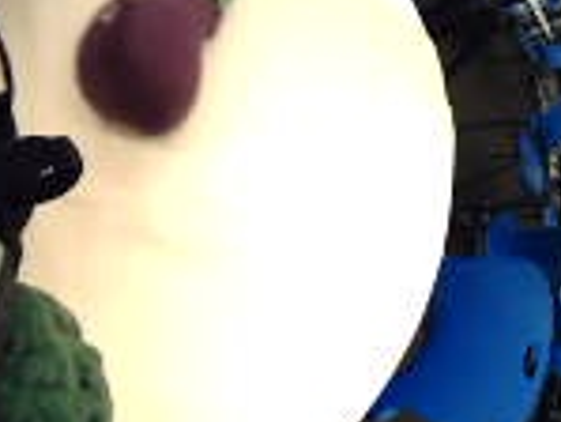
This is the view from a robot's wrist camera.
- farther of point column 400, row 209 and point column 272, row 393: point column 400, row 209
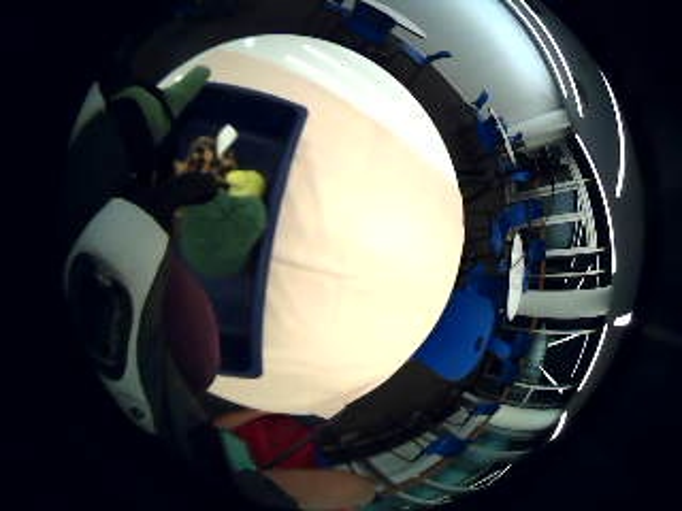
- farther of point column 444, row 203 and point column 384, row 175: point column 444, row 203
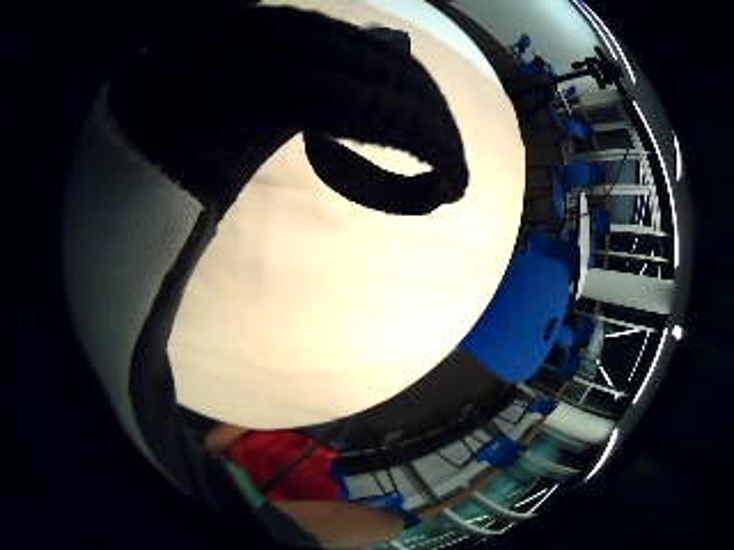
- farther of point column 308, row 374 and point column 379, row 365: point column 379, row 365
